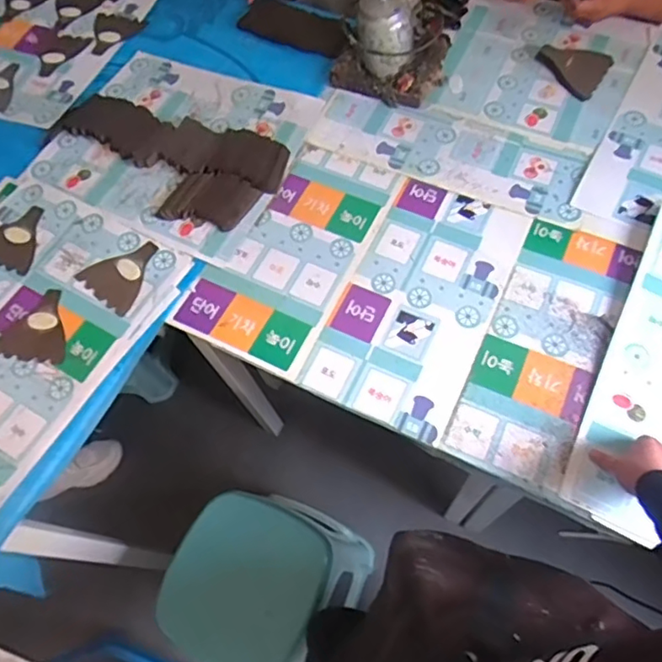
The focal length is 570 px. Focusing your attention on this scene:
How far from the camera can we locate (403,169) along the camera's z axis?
1.011m

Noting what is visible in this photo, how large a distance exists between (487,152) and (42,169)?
0.817 metres

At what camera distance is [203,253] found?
3.224ft

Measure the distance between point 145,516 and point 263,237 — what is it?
1.007m

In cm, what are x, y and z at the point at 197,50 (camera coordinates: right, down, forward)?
(-27.1, -57.3, 116.3)

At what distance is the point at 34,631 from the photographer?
1365 millimetres

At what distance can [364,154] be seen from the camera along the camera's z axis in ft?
3.377

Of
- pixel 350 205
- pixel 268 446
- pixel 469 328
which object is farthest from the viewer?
pixel 268 446

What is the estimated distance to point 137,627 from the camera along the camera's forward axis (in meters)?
1.486

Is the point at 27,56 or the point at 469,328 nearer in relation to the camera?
the point at 469,328

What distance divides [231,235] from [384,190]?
27.7 cm

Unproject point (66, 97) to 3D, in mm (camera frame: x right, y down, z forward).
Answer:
(-527, -467, 1158)

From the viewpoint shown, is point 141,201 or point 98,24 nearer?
point 141,201

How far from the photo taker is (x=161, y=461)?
1659 millimetres

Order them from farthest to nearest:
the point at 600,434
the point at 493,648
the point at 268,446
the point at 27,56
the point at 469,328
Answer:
the point at 268,446, the point at 27,56, the point at 469,328, the point at 600,434, the point at 493,648

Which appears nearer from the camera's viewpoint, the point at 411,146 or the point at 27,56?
the point at 411,146

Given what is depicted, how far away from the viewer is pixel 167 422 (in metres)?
1.666

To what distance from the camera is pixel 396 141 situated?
3.396ft

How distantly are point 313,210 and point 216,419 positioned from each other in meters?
0.903

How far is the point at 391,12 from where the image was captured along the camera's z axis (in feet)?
3.115

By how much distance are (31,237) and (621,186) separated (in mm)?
1001

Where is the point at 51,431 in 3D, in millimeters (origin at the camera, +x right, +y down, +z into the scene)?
(-409, 147, 873)

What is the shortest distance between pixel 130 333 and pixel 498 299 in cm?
58.5
